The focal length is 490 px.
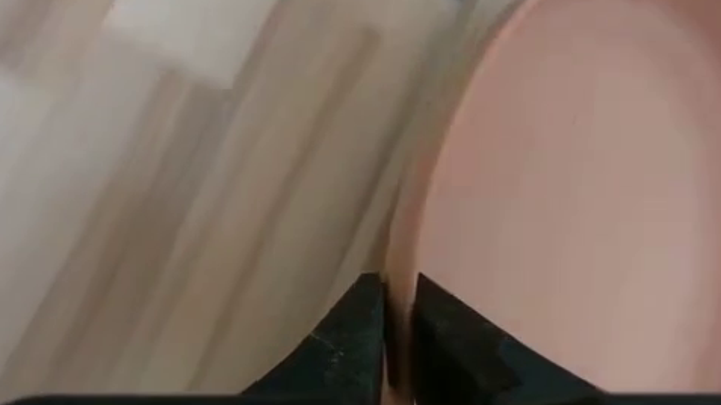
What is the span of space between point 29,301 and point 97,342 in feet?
0.069

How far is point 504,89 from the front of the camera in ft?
0.426

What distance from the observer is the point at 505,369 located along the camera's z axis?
0.216ft

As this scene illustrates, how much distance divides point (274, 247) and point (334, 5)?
8.6cm

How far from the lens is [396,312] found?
9.6 centimetres

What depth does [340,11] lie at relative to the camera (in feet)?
0.567

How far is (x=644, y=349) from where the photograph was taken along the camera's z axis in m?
0.180

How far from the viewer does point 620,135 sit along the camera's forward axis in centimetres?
16.4

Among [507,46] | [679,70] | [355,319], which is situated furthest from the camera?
[679,70]

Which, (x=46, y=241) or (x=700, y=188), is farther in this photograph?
(x=700, y=188)

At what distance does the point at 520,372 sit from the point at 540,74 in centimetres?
9.7

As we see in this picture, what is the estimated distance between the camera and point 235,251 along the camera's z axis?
0.508 feet

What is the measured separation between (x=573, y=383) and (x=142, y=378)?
124 millimetres

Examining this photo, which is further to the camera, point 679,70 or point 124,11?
point 679,70

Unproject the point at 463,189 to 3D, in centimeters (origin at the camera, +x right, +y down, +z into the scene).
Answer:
(2.7, -0.3, 12.8)

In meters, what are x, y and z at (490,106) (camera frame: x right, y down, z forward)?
(0.034, -0.025, 0.129)

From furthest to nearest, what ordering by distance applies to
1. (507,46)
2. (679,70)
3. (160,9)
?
(679,70)
(160,9)
(507,46)

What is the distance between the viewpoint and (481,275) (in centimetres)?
13.8

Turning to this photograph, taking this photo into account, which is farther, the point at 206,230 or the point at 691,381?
the point at 691,381

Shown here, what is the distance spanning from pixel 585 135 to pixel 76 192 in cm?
15.3

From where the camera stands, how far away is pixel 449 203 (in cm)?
12.5

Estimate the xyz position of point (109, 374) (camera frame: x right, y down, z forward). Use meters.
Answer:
(-0.072, 0.049, 0.138)

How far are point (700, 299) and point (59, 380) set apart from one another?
0.730 feet
